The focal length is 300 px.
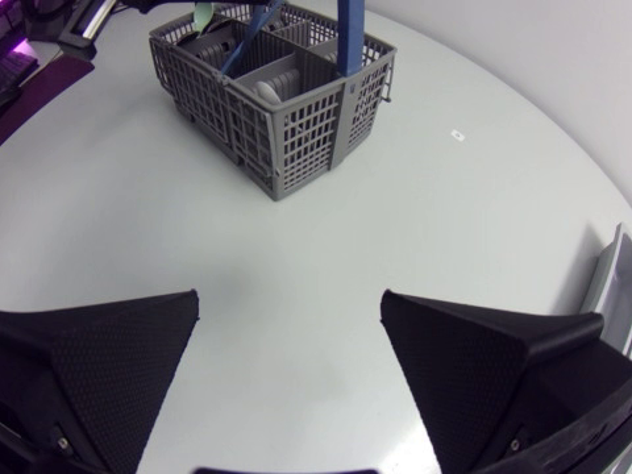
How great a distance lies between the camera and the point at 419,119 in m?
0.354

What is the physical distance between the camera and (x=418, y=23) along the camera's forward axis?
495 millimetres

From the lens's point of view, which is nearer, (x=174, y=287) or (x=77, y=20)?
(x=77, y=20)

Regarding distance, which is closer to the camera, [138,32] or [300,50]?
[300,50]

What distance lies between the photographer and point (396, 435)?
19.6 cm

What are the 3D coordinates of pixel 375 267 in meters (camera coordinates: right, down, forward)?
(0.053, 0.027, 0.259)

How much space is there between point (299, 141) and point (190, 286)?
0.151m

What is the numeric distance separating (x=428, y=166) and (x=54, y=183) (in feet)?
1.532

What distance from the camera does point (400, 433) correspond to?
19.6 centimetres

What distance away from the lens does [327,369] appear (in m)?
0.219

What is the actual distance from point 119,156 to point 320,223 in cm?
25.6

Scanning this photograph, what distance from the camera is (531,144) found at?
36.5cm

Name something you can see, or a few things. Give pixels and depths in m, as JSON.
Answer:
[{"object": "basket", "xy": [278, 112], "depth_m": 0.180}]

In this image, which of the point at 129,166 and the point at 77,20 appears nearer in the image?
the point at 77,20

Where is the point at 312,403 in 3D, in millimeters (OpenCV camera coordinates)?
(0, 128, 205)

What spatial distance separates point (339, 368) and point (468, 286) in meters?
0.142

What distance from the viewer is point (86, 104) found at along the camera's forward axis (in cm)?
34.2

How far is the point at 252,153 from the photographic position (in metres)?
0.236
